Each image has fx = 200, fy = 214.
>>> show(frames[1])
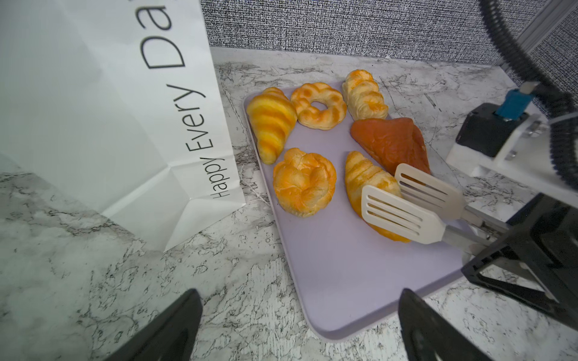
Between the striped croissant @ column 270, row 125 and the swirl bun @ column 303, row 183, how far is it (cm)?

10.9 centimetres.

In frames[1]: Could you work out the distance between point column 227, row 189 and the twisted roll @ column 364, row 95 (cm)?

28.0 centimetres.

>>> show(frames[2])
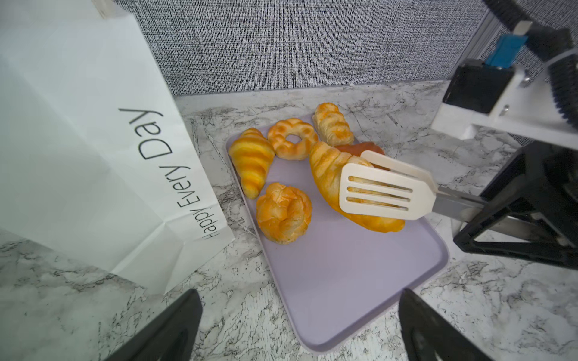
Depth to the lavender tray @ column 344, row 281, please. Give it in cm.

29.2 centimetres.

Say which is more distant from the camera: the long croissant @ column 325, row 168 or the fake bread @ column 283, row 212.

The fake bread.

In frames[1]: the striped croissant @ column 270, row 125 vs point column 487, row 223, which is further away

The striped croissant @ column 270, row 125.

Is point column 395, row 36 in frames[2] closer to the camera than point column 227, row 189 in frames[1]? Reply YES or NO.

NO.

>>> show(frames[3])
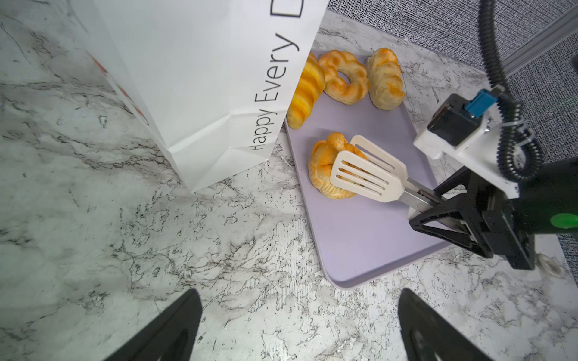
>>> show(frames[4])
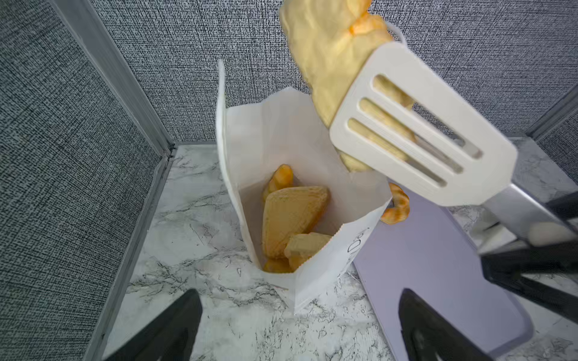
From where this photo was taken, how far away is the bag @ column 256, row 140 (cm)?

30.5 centimetres.

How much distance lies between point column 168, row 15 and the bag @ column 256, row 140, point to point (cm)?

32.2 centimetres.

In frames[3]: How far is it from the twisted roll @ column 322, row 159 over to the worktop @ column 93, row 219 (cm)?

26.5 centimetres.

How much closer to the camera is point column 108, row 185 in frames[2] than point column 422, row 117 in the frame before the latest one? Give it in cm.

29.6 centimetres.

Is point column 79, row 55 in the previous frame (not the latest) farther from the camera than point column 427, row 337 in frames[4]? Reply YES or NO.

YES.

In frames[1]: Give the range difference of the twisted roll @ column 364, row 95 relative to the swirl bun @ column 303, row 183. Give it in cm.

10.3 centimetres.

